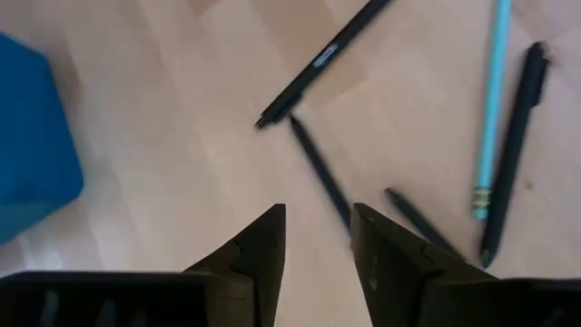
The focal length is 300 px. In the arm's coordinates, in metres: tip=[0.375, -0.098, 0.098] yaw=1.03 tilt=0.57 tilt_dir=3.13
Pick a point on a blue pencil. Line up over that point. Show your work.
Blue pencil: pixel (481, 203)
Where the gripper would land: (353, 212)
Error right in the picture ≈ 0.078 m
Error up in the picture ≈ 0.006 m
Picture right, in the arm's axes = (cos(yaw), sin(yaw)) = (cos(1.03), sin(1.03)) = (0.515, 0.857)
Picture up, in the arm's axes = (-sin(yaw), cos(yaw)) = (-0.857, 0.515)
Move = error right * picture right + error up * picture up = 0.078 * (0.515, 0.857) + 0.006 * (-0.857, 0.515) = (0.035, 0.070) m
Goal = tip + move = (0.375, -0.098) + (0.035, 0.070) = (0.410, -0.028) m
Distance to move = sqrt(0.035^2 + 0.070^2) = 0.078 m
Lined up to begin with (within 0.02 m)? 0.078 >= 0.02, so no
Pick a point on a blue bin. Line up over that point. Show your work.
Blue bin: pixel (41, 175)
Where the gripper would land: (353, 212)
Error right in the picture ≈ -0.250 m
Error up in the picture ≈ 0.031 m
Picture right, in the arm's axes = (cos(yaw), sin(yaw)) = (cos(1.03), sin(1.03)) = (0.515, 0.857)
Picture up, in the arm's axes = (-sin(yaw), cos(yaw)) = (-0.857, 0.515)
Move = error right * picture right + error up * picture up = -0.250 * (0.515, 0.857) + 0.031 * (-0.857, 0.515) = (-0.155, -0.198) m
Goal = tip + move = (0.375, -0.098) + (-0.155, -0.198) = (0.220, -0.296) m
Distance to move = sqrt((-0.155)^2 + (-0.198)^2) = 0.251 m
Lined up to begin with (within 0.02 m)? 0.251 >= 0.02, so no
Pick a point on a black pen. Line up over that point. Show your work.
Black pen: pixel (527, 99)
Where the gripper would land: (353, 212)
Error right in the picture ≈ 0.106 m
Error up in the picture ≈ 0.067 m
Picture right, in the arm's axes = (cos(yaw), sin(yaw)) = (cos(1.03), sin(1.03)) = (0.515, 0.857)
Picture up, in the arm's axes = (-sin(yaw), cos(yaw)) = (-0.857, 0.515)
Move = error right * picture right + error up * picture up = 0.106 * (0.515, 0.857) + 0.067 * (-0.857, 0.515) = (-0.003, 0.125) m
Goal = tip + move = (0.375, -0.098) + (-0.003, 0.125) = (0.372, 0.027) m
Distance to move = sqrt((-0.003)^2 + 0.125^2) = 0.125 m
Lined up to begin with (within 0.02 m)? 0.125 >= 0.02, so no
